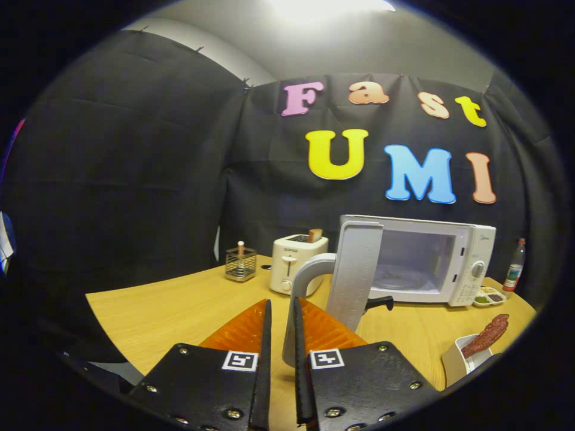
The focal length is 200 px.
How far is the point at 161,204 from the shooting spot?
0.711 m

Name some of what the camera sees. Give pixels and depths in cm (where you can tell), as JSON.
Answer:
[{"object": "bottle", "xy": [515, 272]}, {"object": "white microwave", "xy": [471, 260]}, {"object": "reddish-brown sausage", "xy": [486, 336]}, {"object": "wire basket", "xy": [241, 264]}, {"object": "small sauce tray", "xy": [489, 297]}, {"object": "white toaster", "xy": [295, 263], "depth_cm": 43.6}]

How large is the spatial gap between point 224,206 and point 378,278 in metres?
0.832

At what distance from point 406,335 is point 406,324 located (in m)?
0.045

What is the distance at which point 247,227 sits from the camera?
0.954 m

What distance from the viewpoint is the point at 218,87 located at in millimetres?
871

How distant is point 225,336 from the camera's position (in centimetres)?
8.1

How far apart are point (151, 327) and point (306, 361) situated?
14.33 inches

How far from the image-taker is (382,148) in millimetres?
770

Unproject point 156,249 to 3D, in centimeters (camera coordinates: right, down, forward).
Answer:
(-55.7, 16.2, 68.8)

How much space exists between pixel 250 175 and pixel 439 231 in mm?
882

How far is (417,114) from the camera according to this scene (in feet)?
2.313

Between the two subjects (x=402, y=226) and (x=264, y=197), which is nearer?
(x=402, y=226)

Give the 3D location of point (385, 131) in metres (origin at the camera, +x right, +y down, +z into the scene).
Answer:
(0.464, -0.462, 0.770)

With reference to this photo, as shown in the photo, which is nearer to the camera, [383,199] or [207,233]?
[383,199]

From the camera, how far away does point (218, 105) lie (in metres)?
0.892

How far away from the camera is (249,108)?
1049 millimetres

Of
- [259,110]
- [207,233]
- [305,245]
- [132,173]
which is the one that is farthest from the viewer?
[259,110]
